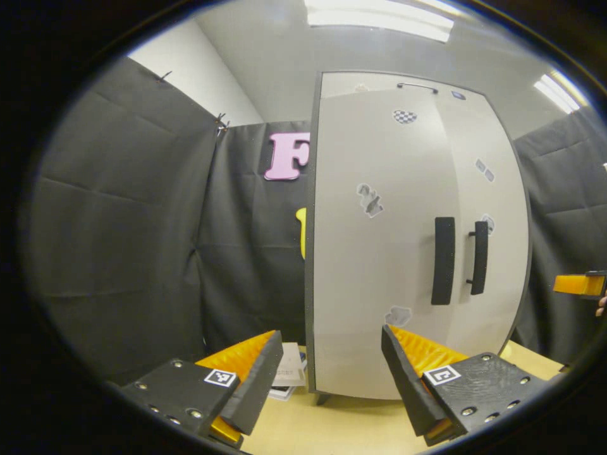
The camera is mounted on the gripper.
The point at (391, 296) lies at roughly 32 cm from the camera.
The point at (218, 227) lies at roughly 96 cm from the camera.
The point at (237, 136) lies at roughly 109 cm from the camera.
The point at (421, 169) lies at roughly 32 cm from the camera.
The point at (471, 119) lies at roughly 28 cm from the camera.
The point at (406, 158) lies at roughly 33 cm from the camera.
